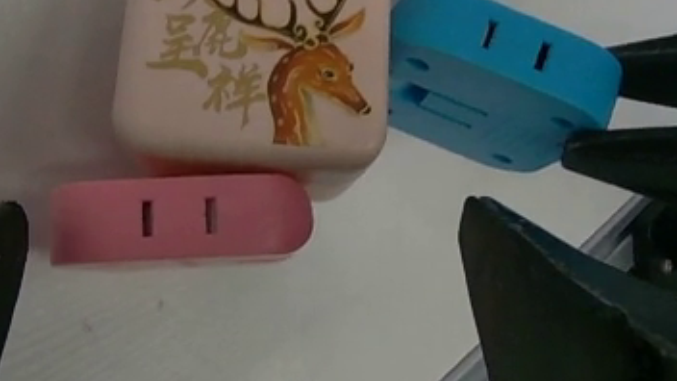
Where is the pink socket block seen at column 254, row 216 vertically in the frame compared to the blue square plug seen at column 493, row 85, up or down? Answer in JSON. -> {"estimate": "down"}
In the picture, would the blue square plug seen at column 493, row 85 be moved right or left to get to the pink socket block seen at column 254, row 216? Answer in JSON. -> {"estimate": "left"}
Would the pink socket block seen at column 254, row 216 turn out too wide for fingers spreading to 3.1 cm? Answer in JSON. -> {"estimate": false}
